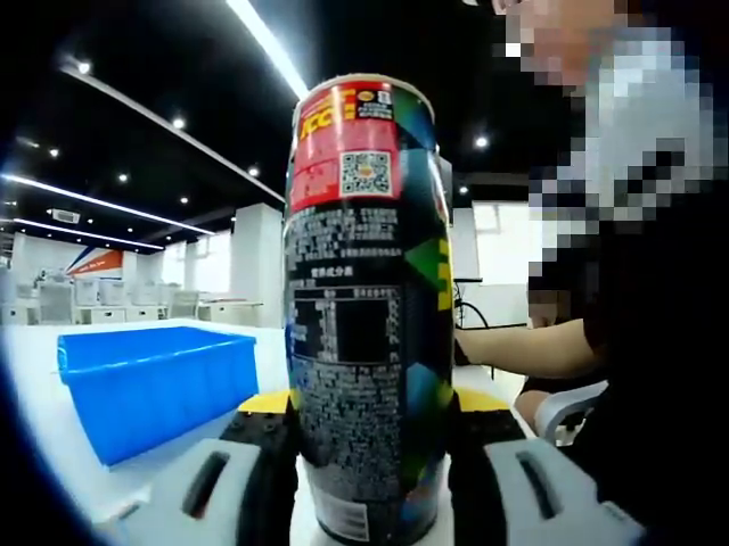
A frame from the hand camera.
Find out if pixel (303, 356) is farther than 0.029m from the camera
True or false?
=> true
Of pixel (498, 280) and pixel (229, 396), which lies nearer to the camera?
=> pixel (229, 396)
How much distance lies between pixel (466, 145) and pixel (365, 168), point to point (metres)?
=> around 3.49m
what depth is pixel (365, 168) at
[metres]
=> around 0.07m
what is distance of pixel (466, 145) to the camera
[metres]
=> around 2.79m
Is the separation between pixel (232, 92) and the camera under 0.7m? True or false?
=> false
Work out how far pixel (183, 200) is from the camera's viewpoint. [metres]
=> around 3.49m
